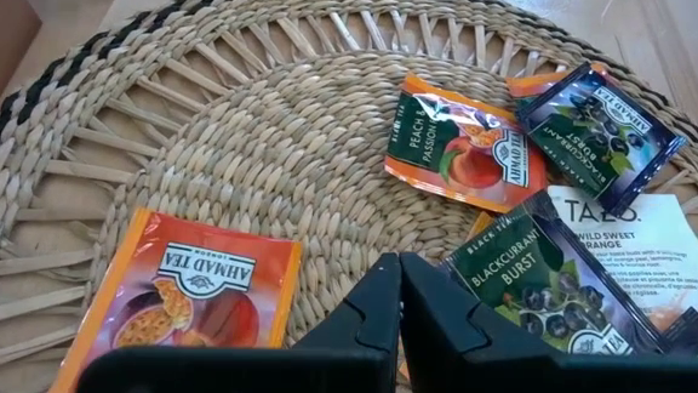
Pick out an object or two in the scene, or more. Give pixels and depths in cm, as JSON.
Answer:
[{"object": "round woven tray", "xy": [202, 126], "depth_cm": 17.2}, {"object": "tea sachets", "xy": [464, 144], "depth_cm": 17.9}]

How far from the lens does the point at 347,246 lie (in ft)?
0.50

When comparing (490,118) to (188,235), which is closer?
(188,235)

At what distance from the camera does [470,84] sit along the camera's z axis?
209 millimetres

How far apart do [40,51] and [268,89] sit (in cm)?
10.5

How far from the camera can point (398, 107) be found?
7.35 inches

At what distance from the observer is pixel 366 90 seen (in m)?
0.20

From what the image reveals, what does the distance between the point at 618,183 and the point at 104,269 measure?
21.5 cm

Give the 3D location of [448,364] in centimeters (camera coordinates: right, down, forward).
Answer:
(1.6, 2.7, 6.1)

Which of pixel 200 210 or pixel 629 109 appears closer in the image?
pixel 200 210

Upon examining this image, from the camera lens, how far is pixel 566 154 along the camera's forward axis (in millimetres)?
181

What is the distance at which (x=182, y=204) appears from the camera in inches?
6.00

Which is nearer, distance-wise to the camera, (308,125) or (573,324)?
(573,324)

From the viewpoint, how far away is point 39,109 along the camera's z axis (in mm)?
161

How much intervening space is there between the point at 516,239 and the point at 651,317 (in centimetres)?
5.8

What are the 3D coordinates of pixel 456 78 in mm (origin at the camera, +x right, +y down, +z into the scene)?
(57, -63, 209)

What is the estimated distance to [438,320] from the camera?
67 millimetres

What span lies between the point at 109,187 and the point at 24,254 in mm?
35
